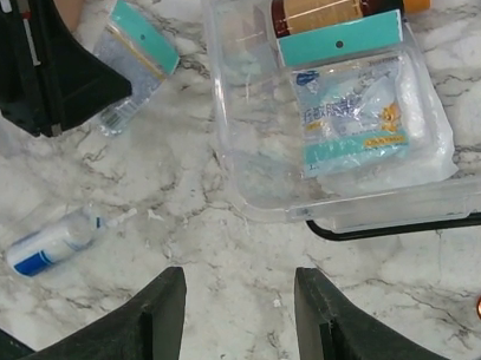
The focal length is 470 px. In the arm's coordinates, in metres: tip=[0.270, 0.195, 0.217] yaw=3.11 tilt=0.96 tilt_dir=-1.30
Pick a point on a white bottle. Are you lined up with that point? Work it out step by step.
White bottle: at (71, 234)
Where the gripper would land, going straight down: (356, 248)
Error right in the picture ≈ -0.239 m
Error up in the picture ≈ 0.011 m
Picture right, in the arm's axes = (cos(yaw), sin(yaw)) = (cos(3.11), sin(3.11)) = (-1.000, 0.032)
Picture up, in the arm's axes = (-sin(yaw), cos(yaw)) = (-0.032, -1.000)
Move = error right · picture right + error up · picture up = -0.239 · (-1.000, 0.032) + 0.011 · (-0.032, -1.000) = (0.239, -0.019) m
Goal = tip + move = (0.270, 0.195) + (0.239, -0.019) = (0.509, 0.176) m
Length of the move = √(0.239² + (-0.019)²) = 0.240 m
Lined up (within 0.02 m)? 0.240 ≥ 0.02, so no
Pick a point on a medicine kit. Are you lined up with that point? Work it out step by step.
Medicine kit: at (404, 80)
Where the gripper would land, going straight down: (356, 248)
Error right in the picture ≈ 0.038 m
Error up in the picture ≈ 0.110 m
Picture right, in the arm's axes = (cos(yaw), sin(yaw)) = (cos(3.11), sin(3.11)) = (-1.000, 0.032)
Picture up, in the arm's axes = (-sin(yaw), cos(yaw)) = (-0.032, -1.000)
Move = error right · picture right + error up · picture up = 0.038 · (-1.000, 0.032) + 0.110 · (-0.032, -1.000) = (-0.042, -0.109) m
Goal = tip + move = (0.270, 0.195) + (-0.042, -0.109) = (0.228, 0.086) m
Length of the move = √((-0.042)² + (-0.109)²) = 0.117 m
Lined up (within 0.02 m)? 0.117 ≥ 0.02, so no
